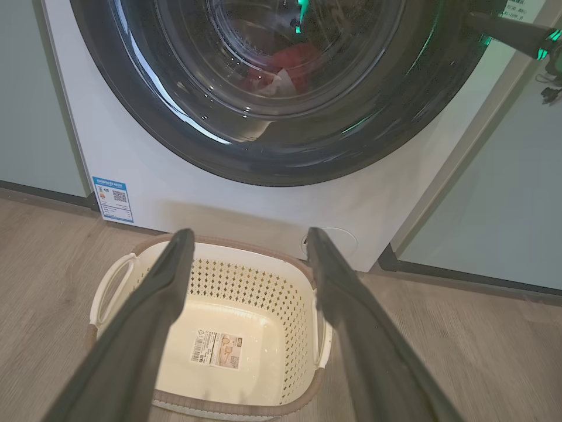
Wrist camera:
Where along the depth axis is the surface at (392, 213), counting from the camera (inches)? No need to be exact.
21
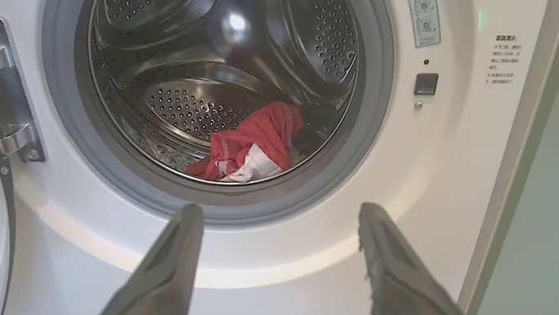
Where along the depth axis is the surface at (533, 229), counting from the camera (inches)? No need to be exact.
19
